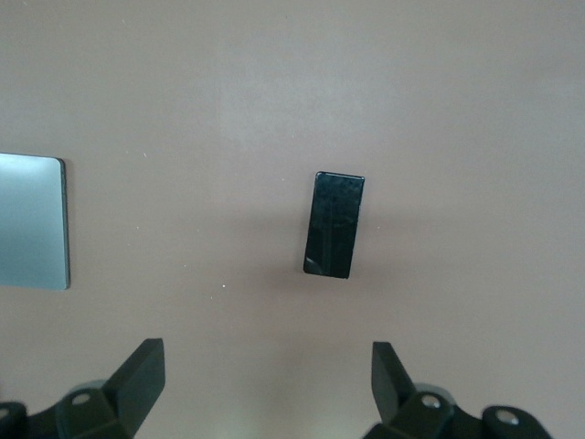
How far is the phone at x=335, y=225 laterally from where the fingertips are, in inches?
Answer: 3 in right.
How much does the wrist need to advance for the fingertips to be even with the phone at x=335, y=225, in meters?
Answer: 0.37 m.
